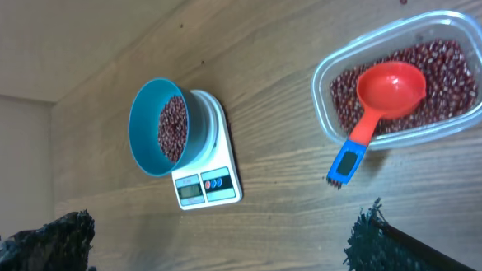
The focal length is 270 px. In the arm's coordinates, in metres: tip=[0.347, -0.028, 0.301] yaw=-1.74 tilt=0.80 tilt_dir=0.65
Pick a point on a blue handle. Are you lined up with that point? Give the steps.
Blue handle: pixel (348, 158)
Where the gripper would land if it went straight down: (372, 172)
Gap right in the picture ≈ -0.007 m
Gap up in the picture ≈ 0.019 m
Picture right, in the arm's axes = (cos(yaw), sin(yaw)) = (cos(-1.74), sin(-1.74)) = (-0.168, -0.986)
Picture up, in the arm's axes = (-sin(yaw), cos(yaw)) = (0.986, -0.168)
Move = gap right · picture right + gap up · picture up = -0.007 · (-0.168, -0.986) + 0.019 · (0.986, -0.168) = (0.020, 0.004) m
New position = tip + move = (0.347, -0.028) + (0.020, 0.004) = (0.367, -0.024) m
Length of the move = √(0.020² + 0.004²) = 0.02040 m
Lined up (within 0.02 m)? 0.02040 ≥ 0.02, so no
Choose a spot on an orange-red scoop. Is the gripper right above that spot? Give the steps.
Orange-red scoop: pixel (390, 83)
Where the gripper would land if it went straight down: (372, 172)
Gap right in the picture ≈ 0.028 m
Gap up in the picture ≈ 0.104 m
Picture right, in the arm's axes = (cos(yaw), sin(yaw)) = (cos(-1.74), sin(-1.74)) = (-0.168, -0.986)
Picture up, in the arm's axes = (-sin(yaw), cos(yaw)) = (0.986, -0.168)
Move = gap right · picture right + gap up · picture up = 0.028 · (-0.168, -0.986) + 0.104 · (0.986, -0.168) = (0.098, -0.045) m
New position = tip + move = (0.347, -0.028) + (0.098, -0.045) = (0.445, -0.073) m
Length of the move = √(0.098² + (-0.045)²) = 0.108 m
Lined up (within 0.02 m)? 0.108 ≥ 0.02, so no
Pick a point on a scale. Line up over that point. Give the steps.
Scale: pixel (206, 179)
Where the gripper would land if it went straight down: (372, 172)
Gap right in the picture ≈ -0.270 m
Gap up in the picture ≈ -0.025 m
Picture right, in the arm's axes = (cos(yaw), sin(yaw)) = (cos(-1.74), sin(-1.74)) = (-0.168, -0.986)
Picture up, in the arm's axes = (-sin(yaw), cos(yaw)) = (0.986, -0.168)
Move = gap right · picture right + gap up · picture up = -0.270 · (-0.168, -0.986) + (-0.025) · (0.986, -0.168) = (0.021, 0.270) m
New position = tip + move = (0.347, -0.028) + (0.021, 0.270) = (0.368, 0.242) m
Length of the move = √(0.021² + 0.270²) = 0.271 m
Already lined up (within 0.02 m)? 0.271 ≥ 0.02, so no
